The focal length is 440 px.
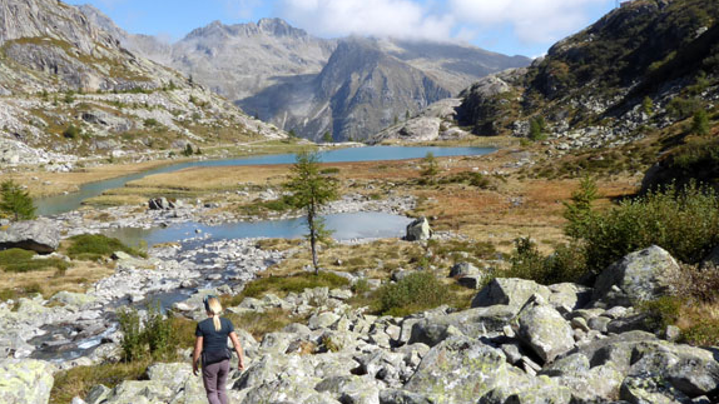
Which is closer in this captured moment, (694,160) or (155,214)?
(694,160)

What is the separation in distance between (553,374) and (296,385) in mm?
5214

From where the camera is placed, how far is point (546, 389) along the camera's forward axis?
6.47 m

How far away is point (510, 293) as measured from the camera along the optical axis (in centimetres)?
1509

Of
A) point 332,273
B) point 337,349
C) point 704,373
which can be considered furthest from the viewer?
point 332,273

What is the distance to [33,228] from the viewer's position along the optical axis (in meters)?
42.5

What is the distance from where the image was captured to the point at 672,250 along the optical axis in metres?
14.5

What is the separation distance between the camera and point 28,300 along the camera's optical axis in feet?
93.3

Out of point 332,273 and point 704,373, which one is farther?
point 332,273

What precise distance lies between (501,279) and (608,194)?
161 ft

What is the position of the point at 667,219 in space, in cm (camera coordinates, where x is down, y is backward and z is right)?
(63, -1514, 1073)

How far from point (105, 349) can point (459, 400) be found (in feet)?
61.8

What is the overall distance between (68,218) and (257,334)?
200ft

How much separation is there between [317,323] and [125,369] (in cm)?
761

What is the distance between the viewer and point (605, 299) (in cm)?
1298

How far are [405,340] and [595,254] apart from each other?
8381 millimetres

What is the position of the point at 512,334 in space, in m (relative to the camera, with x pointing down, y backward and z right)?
(3.19, -10.38, 3.69)

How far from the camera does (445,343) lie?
865 cm

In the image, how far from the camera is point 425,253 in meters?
39.4

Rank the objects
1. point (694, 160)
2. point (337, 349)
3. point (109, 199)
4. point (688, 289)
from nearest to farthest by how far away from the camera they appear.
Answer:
1. point (688, 289)
2. point (337, 349)
3. point (694, 160)
4. point (109, 199)

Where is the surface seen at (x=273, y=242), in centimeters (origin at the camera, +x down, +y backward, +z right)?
(460, -4991, -964)

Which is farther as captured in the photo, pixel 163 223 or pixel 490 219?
pixel 163 223

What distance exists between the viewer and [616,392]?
6695 millimetres
